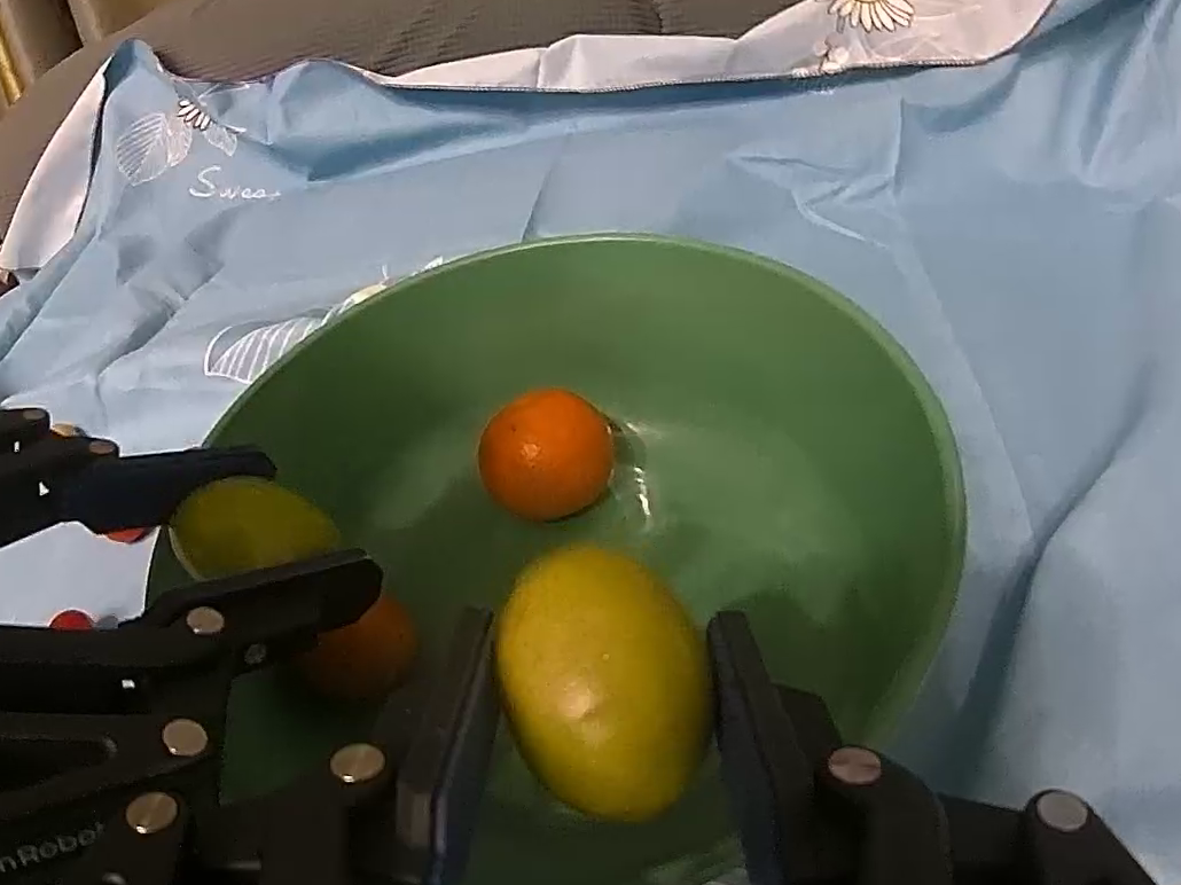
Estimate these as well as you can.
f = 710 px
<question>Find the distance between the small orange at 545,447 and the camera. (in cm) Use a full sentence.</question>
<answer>In camera coordinates, the small orange at 545,447 has a depth of 22.4 centimeters.</answer>
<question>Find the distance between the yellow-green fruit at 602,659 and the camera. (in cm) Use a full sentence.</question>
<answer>In camera coordinates, the yellow-green fruit at 602,659 has a depth of 9.4 centimeters.</answer>
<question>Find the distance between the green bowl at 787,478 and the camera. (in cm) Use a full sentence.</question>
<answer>In camera coordinates, the green bowl at 787,478 has a depth of 22.6 centimeters.</answer>
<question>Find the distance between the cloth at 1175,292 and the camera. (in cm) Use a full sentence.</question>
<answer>In camera coordinates, the cloth at 1175,292 has a depth of 28.6 centimeters.</answer>
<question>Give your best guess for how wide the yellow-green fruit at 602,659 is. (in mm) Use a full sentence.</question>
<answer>The physical width of the yellow-green fruit at 602,659 comes out to 30 millimeters.</answer>
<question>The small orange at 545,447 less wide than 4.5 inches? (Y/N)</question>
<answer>Y</answer>
